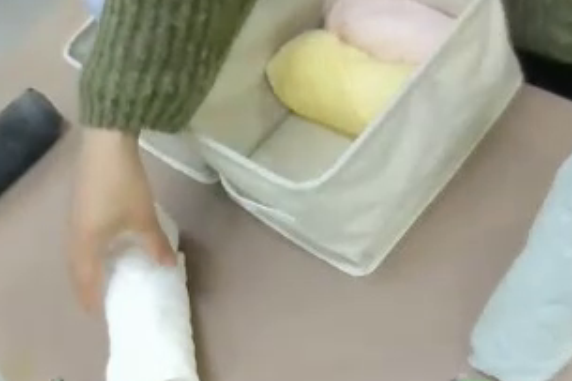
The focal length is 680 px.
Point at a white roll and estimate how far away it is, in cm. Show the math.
Position in the image: (150, 366)
Edge pixels: (110, 330), (190, 328)
Apparent size = √((190 - 110)² + (330 - 328)²) = 80 px
True size ≈ 7.3 cm
Depth = focal length · true size / apparent size = 680 · 7.3 / 80 = 62.0 cm
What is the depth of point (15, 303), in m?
0.80
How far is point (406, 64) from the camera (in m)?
0.64
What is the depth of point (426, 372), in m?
0.54
